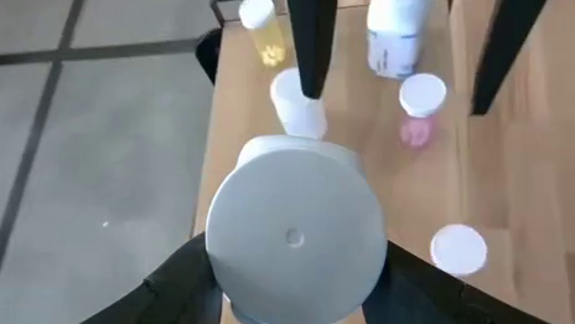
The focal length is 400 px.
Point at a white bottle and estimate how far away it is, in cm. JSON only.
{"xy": [402, 34], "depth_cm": 26.5}
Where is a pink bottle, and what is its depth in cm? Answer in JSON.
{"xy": [424, 91], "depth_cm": 24.1}
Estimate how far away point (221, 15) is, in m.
0.366
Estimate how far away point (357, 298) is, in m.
0.087
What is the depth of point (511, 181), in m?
0.402
